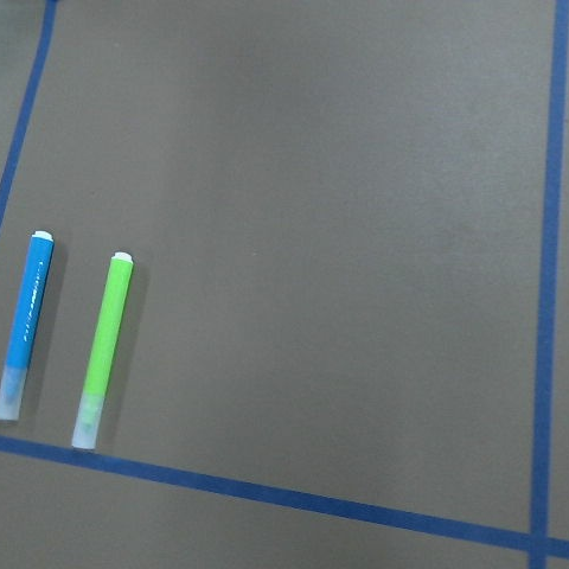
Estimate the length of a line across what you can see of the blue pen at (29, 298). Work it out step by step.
Actual size ~ 13.5 cm
Edge pixels: (5, 419), (44, 231)
Size in the image = sqrt((44 - 5)**2 + (419 - 231)**2) = 192 px
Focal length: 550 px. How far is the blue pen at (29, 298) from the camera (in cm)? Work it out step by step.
Distance from the camera = focal length * actual size / size in the image = 550 * 13.5 / 192 = 38.7 cm
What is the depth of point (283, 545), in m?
0.34
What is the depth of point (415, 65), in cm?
40.0
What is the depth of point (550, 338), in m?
0.34
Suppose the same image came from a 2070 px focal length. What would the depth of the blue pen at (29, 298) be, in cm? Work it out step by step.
Distance from the camera = focal length * actual size / size in the image = 2070 * 13.5 / 192 = 145.5 cm
